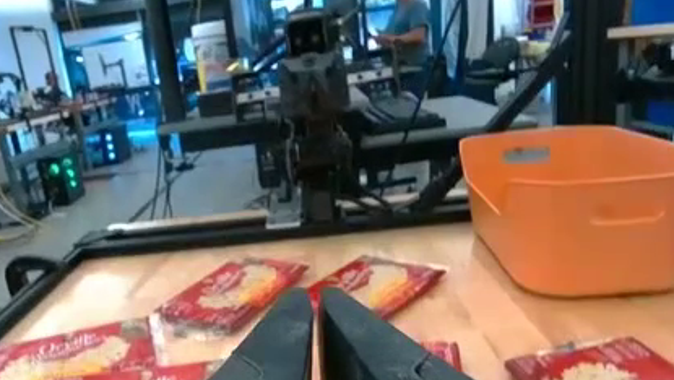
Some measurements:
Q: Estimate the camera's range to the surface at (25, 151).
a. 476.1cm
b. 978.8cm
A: a.
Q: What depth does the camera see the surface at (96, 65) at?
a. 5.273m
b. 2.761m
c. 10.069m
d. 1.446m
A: a.
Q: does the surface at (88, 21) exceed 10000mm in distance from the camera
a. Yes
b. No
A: b.
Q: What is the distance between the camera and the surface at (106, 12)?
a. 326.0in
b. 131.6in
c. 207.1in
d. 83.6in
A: c.
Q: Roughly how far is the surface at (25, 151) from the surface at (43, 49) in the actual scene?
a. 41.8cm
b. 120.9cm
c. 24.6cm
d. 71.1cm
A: b.
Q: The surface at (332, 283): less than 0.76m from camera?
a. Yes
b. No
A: a.
